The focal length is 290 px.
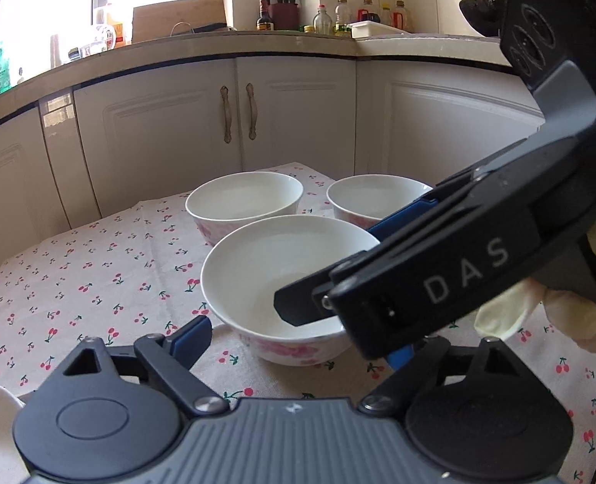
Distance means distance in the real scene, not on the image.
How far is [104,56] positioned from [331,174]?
0.72 metres

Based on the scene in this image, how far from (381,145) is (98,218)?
2.595 ft

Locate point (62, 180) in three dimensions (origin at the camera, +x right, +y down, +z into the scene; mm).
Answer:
(-527, -145, 471)

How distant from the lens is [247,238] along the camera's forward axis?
0.650ft

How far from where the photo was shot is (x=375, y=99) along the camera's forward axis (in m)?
0.74

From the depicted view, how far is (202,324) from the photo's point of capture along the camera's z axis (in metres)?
0.13

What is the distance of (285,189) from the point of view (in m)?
0.29

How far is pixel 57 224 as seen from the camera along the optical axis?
0.50 metres

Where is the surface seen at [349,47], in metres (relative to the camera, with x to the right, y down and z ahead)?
(0.143, -0.535, 0.646)

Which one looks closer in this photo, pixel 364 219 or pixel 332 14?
pixel 364 219

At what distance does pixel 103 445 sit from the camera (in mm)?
35

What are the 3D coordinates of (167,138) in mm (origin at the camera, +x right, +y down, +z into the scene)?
(-297, -242, 581)

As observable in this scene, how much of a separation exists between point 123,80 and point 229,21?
67.2 cm

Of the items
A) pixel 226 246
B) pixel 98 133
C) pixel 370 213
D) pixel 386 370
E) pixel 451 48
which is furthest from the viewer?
pixel 98 133

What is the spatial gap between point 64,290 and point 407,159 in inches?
31.24

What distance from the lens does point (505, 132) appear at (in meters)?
0.46

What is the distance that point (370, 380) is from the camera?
0.15 meters

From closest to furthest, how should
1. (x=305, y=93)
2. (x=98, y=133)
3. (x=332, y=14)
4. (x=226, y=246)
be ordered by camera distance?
(x=226, y=246)
(x=98, y=133)
(x=305, y=93)
(x=332, y=14)

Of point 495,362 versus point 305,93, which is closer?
point 495,362

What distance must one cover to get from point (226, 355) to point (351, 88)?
0.83 m

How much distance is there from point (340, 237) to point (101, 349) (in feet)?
0.54

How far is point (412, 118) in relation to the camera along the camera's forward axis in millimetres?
662

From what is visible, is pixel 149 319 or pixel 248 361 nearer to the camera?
pixel 248 361
